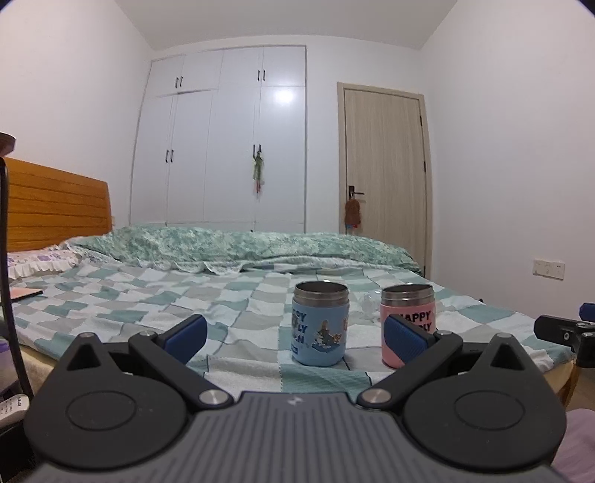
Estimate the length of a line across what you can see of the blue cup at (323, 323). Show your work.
Actual size: about 7.7 cm
Edge pixels: (291, 322), (347, 325)
Apparent size = sqrt((347 - 291)^2 + (325 - 322)^2) = 56 px
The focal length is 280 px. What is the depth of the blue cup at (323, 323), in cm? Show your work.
Distance from the camera = focal length * actual size / apparent size = 280 * 7.7 / 56 = 38.5 cm
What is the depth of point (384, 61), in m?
2.33
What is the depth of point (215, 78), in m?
2.29
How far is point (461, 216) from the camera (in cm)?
200.2
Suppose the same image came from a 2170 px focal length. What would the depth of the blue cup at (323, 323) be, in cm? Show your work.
Distance from the camera = focal length * actual size / apparent size = 2170 * 7.7 / 56 = 298.4 cm
